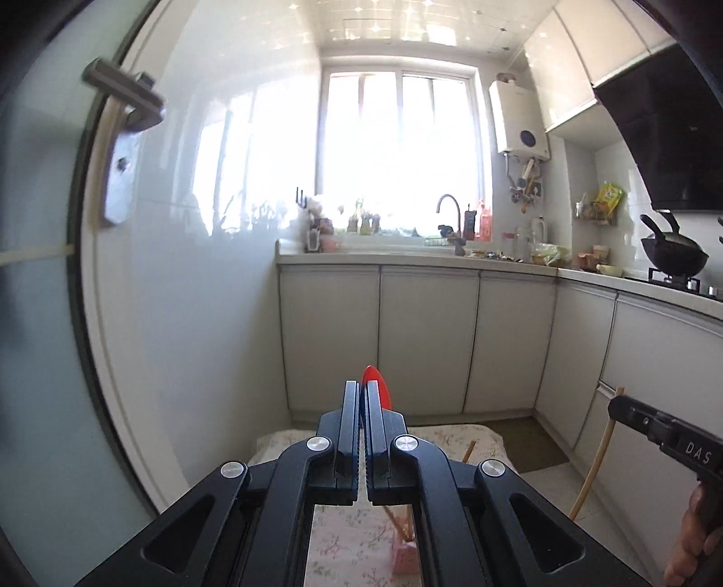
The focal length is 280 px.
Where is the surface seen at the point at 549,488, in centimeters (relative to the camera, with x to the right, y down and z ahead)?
(71.1, 65.2, 73.5)

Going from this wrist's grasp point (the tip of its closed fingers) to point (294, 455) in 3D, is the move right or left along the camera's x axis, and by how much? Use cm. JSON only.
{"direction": "left", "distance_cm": 1.9}

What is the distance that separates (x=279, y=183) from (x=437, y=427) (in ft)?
3.414

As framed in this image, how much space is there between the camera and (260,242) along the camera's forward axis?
87.8cm

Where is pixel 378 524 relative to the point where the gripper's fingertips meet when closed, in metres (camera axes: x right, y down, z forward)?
(0.029, 0.354, 0.288)

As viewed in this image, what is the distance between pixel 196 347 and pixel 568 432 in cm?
135.2

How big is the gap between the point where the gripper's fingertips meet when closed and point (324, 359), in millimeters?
1042

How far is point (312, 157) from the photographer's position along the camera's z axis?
1488 millimetres

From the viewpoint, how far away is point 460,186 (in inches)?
62.91

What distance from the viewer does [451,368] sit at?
113.8 centimetres

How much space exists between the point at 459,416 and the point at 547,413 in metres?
0.444

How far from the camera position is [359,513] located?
44.5 centimetres

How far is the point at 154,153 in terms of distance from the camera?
12.60 inches

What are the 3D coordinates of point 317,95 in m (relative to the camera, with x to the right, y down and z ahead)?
(-0.298, -1.455, 1.384)

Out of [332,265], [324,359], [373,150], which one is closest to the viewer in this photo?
[332,265]

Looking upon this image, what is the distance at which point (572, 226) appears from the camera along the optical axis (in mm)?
1173

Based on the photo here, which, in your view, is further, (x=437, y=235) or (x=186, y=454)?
(x=437, y=235)

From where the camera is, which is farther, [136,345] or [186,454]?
[186,454]

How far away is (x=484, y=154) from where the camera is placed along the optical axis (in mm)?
1476

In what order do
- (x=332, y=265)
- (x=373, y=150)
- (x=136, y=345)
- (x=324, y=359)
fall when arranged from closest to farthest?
(x=136, y=345) → (x=332, y=265) → (x=324, y=359) → (x=373, y=150)

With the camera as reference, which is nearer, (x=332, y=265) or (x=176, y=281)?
(x=176, y=281)

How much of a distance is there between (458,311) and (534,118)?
141.2 centimetres

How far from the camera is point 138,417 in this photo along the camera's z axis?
33.0cm

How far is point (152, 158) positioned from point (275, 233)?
70.6 cm

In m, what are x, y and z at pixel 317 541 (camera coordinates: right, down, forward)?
(-0.081, 0.396, 0.371)

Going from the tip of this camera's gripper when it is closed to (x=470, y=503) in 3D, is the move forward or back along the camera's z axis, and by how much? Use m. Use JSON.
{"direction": "back", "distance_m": 0.070}

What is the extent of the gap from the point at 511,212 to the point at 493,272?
0.757 meters
